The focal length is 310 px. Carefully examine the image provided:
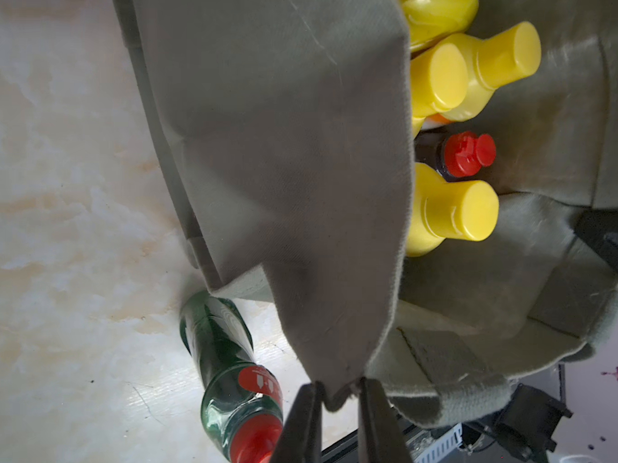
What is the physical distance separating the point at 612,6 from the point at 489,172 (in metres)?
0.10

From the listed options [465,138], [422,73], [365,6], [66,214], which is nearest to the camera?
[365,6]

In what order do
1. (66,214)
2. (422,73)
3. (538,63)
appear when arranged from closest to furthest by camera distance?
(422,73), (538,63), (66,214)

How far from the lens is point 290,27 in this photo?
0.296ft

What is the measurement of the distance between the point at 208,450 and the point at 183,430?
39mm

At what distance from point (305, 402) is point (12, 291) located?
11.95 inches

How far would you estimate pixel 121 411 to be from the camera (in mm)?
310

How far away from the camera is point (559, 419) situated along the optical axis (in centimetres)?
38.4

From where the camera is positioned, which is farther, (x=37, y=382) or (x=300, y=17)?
(x=37, y=382)

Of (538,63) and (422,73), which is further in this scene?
(538,63)

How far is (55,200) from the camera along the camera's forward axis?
27.6cm

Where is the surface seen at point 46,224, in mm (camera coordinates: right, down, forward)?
(-217, -5, 275)

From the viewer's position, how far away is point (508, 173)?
208 mm

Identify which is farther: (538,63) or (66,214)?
(66,214)

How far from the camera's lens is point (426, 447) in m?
0.48

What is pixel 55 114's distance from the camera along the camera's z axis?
0.890 feet

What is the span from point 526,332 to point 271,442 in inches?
6.01

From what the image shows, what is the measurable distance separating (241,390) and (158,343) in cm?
16.9

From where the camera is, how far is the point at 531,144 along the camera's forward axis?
7.54 inches

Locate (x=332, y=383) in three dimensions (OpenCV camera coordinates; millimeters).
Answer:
(8, 44, 94)

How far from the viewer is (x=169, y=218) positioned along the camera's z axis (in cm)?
31.2

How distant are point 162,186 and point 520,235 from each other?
0.31 meters

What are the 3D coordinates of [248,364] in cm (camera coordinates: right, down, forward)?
(-3.8, 8.1, 20.4)
